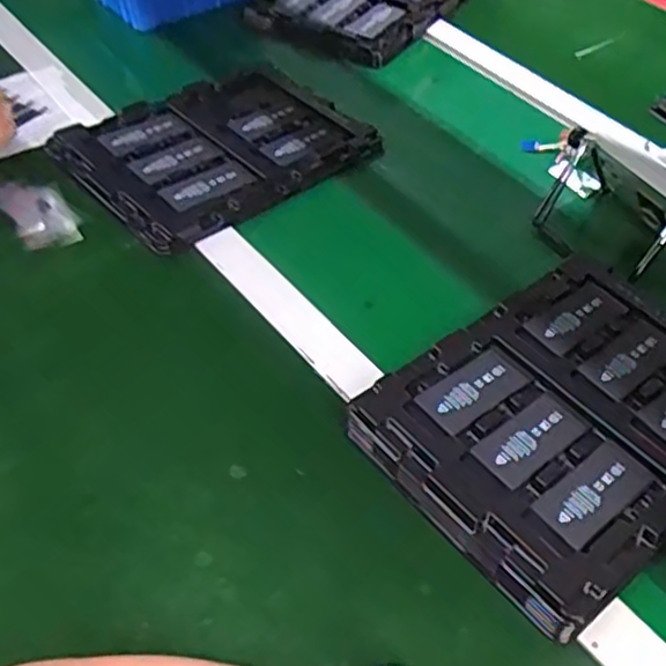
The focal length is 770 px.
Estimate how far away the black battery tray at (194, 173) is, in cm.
80.7
